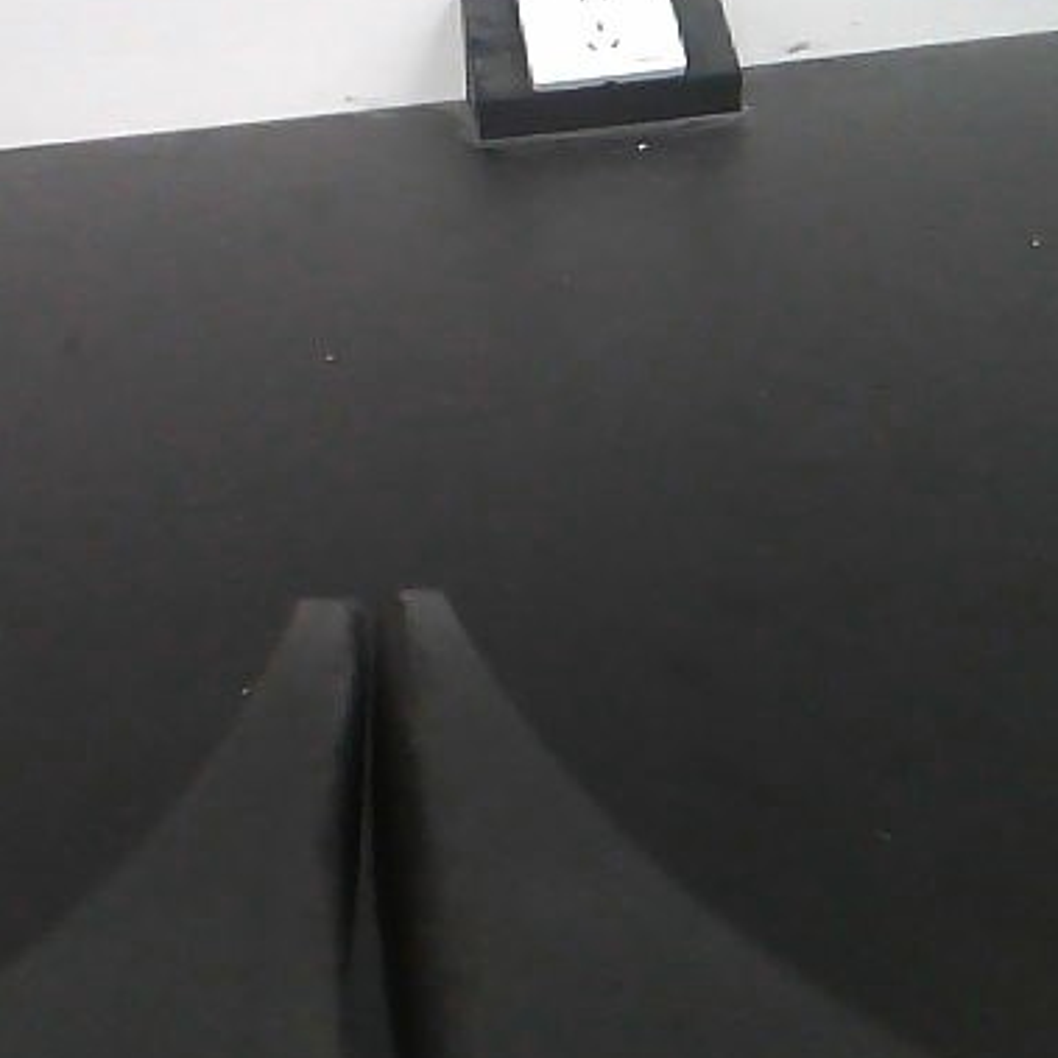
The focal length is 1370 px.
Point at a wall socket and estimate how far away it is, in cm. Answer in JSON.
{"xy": [601, 26], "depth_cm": 78.2}
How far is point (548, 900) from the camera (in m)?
0.072
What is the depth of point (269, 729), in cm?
9.3
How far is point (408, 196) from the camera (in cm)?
70.8
